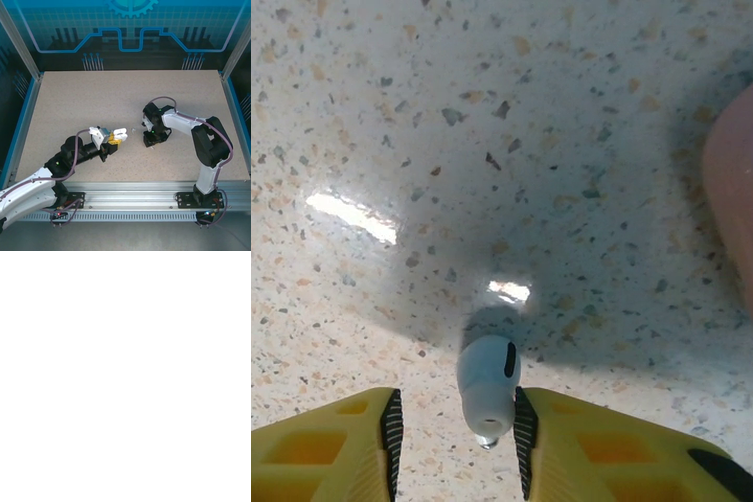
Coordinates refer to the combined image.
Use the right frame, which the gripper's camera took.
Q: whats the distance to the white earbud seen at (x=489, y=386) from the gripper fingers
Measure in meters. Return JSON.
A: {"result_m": 0.009}
